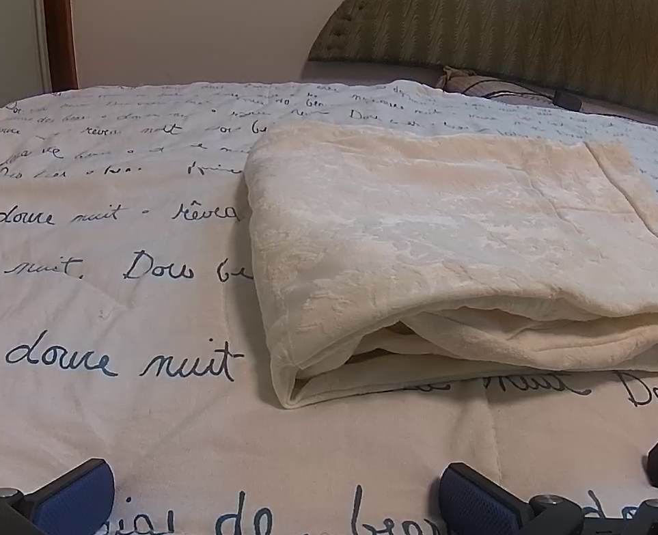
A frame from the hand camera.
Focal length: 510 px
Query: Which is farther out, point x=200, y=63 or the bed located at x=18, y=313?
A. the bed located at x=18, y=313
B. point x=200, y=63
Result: B
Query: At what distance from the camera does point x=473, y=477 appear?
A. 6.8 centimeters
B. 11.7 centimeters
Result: B
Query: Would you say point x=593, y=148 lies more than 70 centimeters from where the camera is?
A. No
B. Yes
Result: A
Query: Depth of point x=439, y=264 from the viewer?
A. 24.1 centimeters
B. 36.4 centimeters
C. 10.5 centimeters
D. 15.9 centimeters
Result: D
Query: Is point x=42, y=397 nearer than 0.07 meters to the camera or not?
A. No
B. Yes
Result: A
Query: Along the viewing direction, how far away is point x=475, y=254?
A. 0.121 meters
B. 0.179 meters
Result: B
